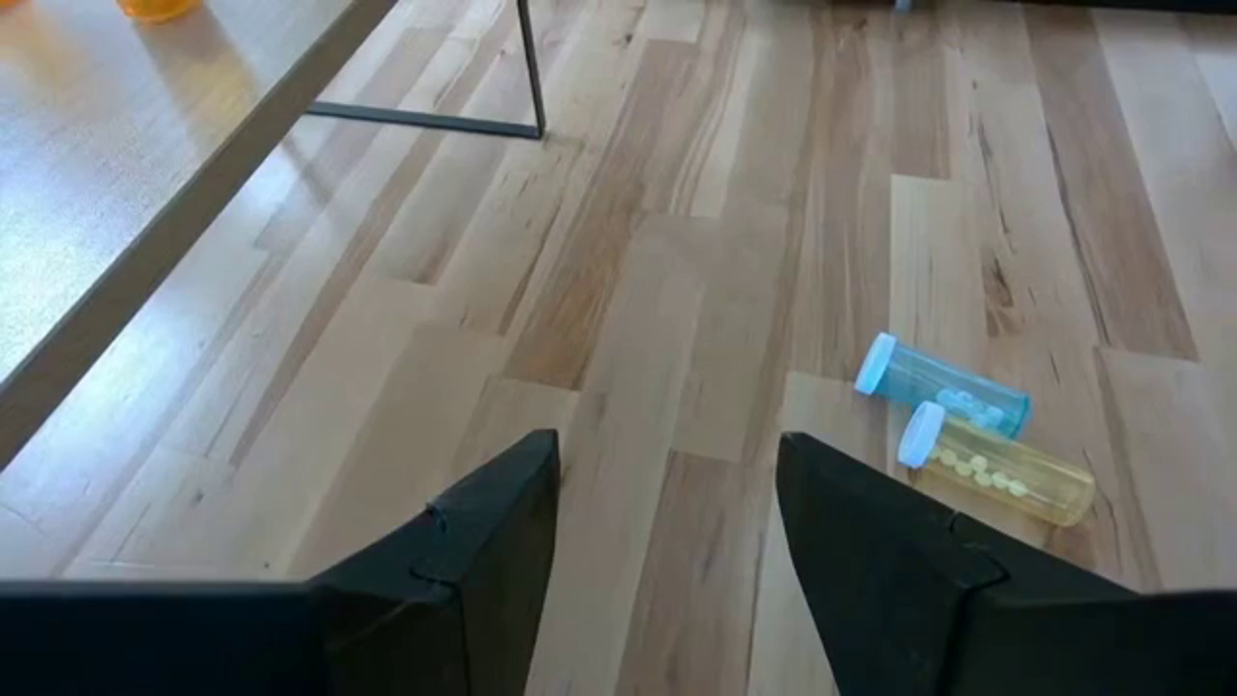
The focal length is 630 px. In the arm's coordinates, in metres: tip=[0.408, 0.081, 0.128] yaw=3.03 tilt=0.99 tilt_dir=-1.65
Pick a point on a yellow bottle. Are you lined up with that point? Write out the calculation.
Yellow bottle: pixel (948, 447)
Spot straight below the gripper: (676, 638)
Gap right in the picture ~ 0.109 m
Gap up in the picture ~ 0.066 m
Picture right, in the arm's axes = (cos(yaw), sin(yaw)) = (cos(3.03), sin(3.03)) = (-0.994, 0.111)
Picture up, in the arm's axes = (-sin(yaw), cos(yaw)) = (-0.111, -0.994)
Move = gap right * picture right + gap up * picture up = 0.109 * (-0.994, 0.111) + 0.066 * (-0.111, -0.994) = (-0.116, -0.054) m
Target = tip + move = (0.408, 0.081) + (-0.116, -0.054) = (0.292, 0.027) m
Distance to move = sqrt((-0.116)**2 + (-0.054)**2) = 0.128 m
Lined up (within 0.02 m)? 0.128 >= 0.02, so no
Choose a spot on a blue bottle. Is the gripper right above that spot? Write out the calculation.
Blue bottle: pixel (913, 377)
Spot straight below the gripper: (676, 638)
Gap right in the picture ~ 0.102 m
Gap up in the picture ~ 0.094 m
Picture right, in the arm's axes = (cos(yaw), sin(yaw)) = (cos(3.03), sin(3.03)) = (-0.994, 0.111)
Picture up, in the arm's axes = (-sin(yaw), cos(yaw)) = (-0.111, -0.994)
Move = gap right * picture right + gap up * picture up = 0.102 * (-0.994, 0.111) + 0.094 * (-0.111, -0.994) = (-0.112, -0.082) m
Target = tip + move = (0.408, 0.081) + (-0.112, -0.082) = (0.296, -0.001) m
Distance to move = sqrt((-0.112)**2 + (-0.082)**2) = 0.139 m
Lined up (within 0.02 m)? 0.139 >= 0.02, so no
